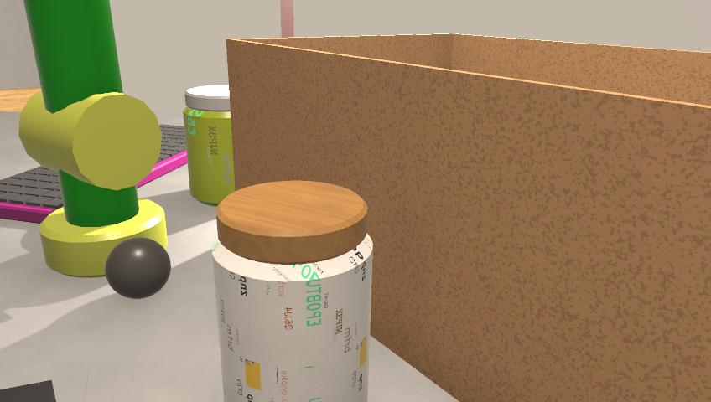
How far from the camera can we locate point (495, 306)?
0.831 ft

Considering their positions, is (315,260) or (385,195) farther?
(385,195)

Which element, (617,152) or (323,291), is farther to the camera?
(323,291)

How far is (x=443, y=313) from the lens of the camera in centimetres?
28.3

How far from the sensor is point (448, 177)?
26.1cm

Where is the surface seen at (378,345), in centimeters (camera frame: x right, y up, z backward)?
(1.4, -8.9, -33.3)

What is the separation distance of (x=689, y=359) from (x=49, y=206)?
1.677 ft

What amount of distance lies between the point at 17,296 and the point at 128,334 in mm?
104

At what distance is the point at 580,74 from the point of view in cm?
46.5

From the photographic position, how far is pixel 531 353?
0.242 metres

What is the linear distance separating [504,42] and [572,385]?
37.7 cm

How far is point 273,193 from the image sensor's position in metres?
0.250

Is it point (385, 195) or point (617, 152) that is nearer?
point (617, 152)

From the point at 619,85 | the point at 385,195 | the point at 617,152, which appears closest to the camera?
the point at 617,152

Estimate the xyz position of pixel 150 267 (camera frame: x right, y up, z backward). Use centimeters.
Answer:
(-13.7, -4.5, -36.1)

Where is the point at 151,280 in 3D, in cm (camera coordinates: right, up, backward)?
(-13.7, -5.4, -36.3)

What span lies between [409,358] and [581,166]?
6.38 inches

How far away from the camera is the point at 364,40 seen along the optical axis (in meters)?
0.500

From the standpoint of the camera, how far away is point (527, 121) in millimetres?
219

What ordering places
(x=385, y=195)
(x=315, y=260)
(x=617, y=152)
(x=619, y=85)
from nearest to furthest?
1. (x=617, y=152)
2. (x=315, y=260)
3. (x=385, y=195)
4. (x=619, y=85)

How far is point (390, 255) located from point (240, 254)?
0.114m

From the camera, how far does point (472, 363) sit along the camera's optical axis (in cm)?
27.3

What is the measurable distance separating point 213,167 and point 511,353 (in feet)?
1.203
